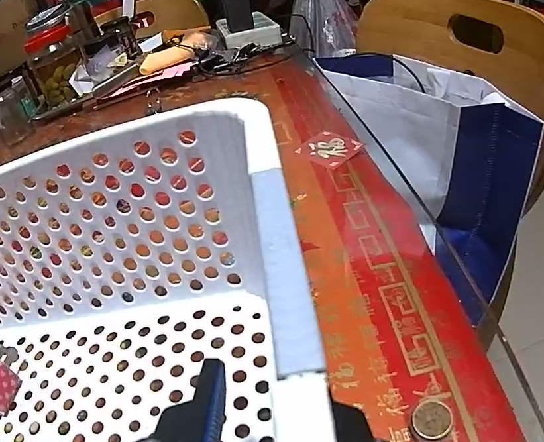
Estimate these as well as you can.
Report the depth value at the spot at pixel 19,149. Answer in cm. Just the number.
56.6
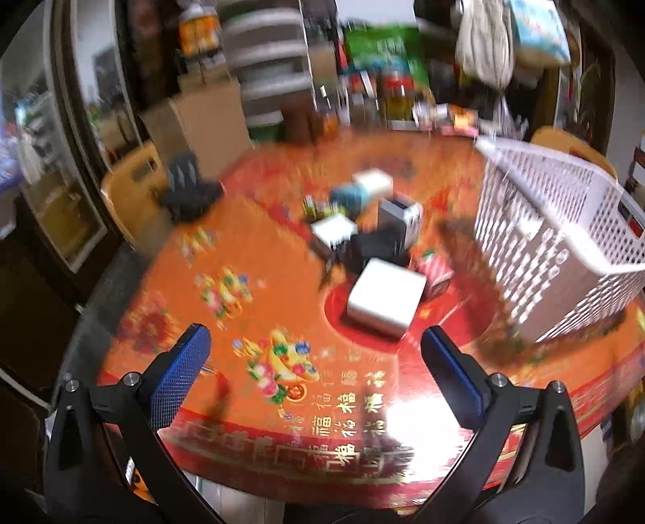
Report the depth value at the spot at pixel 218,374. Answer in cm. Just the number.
20.5
